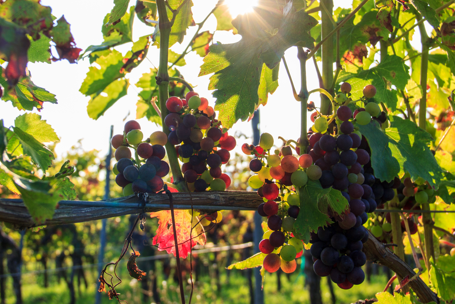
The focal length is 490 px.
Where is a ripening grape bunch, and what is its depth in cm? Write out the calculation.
Location: (188, 144)
Edge pixels: (113, 168), (231, 136)
Apparent span = √((231 − 113)² + (168 − 136)²) = 122 px
Real span ≈ 11.8 cm
Depth = focal length × real span / apparent span = 490 × 11.8 / 122 = 47.4 cm
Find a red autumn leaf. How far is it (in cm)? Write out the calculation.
Location: (181, 232)
Edge pixels: (151, 216), (205, 241)
Apparent span = √((205 − 151)² + (241 − 216)²) = 60 px
Real span ≈ 6.0 cm
Depth = focal length × real span / apparent span = 490 × 6.0 / 60 = 49.0 cm
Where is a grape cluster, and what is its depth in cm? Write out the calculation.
Location: (199, 142)
Edge pixels: (185, 95), (216, 190)
Apparent span = √((216 − 185)² + (190 − 95)²) = 100 px
Real span ≈ 9.7 cm
Depth = focal length × real span / apparent span = 490 × 9.7 / 100 = 47.5 cm
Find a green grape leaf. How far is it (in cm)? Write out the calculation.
Location: (401, 151)
Edge pixels: (359, 125), (442, 176)
Apparent span = √((442 − 359)² + (176 − 125)²) = 97 px
Real span ≈ 10.6 cm
Depth = focal length × real span / apparent span = 490 × 10.6 / 97 = 53.5 cm
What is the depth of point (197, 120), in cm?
47.7
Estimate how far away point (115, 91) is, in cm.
64.5
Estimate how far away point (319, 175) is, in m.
0.47
